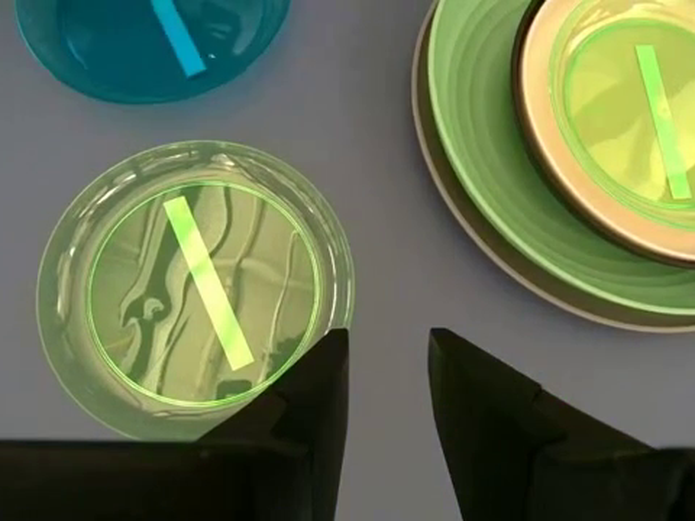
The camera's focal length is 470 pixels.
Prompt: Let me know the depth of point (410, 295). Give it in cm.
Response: approx. 25.4 cm

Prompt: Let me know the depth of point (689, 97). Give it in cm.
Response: approx. 27.9 cm

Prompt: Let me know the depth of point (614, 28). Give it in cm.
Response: approx. 28.2 cm

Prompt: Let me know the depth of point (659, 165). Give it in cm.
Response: approx. 26.8 cm

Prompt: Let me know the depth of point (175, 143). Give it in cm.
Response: approx. 25.5 cm

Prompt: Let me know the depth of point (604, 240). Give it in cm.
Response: approx. 24.7 cm

